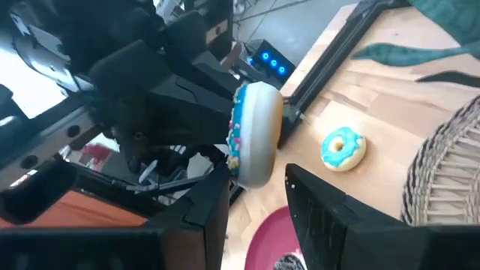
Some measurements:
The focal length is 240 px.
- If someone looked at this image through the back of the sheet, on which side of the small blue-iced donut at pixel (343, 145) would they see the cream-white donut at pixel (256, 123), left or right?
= right
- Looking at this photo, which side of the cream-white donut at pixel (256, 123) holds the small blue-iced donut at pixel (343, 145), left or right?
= right
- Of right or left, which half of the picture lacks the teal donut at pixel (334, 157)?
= left
